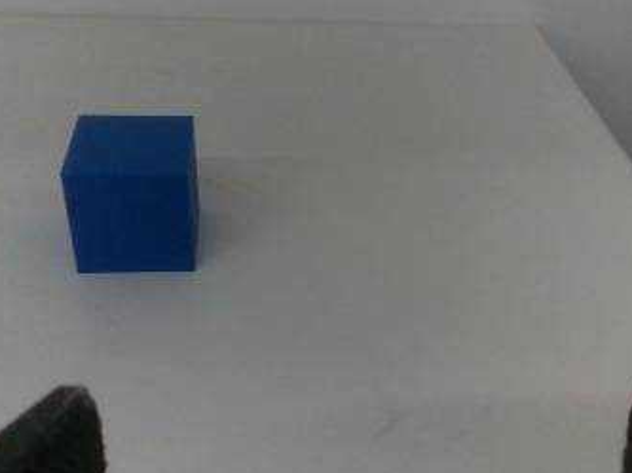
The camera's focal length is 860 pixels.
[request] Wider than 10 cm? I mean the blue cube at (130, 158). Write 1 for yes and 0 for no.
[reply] 0
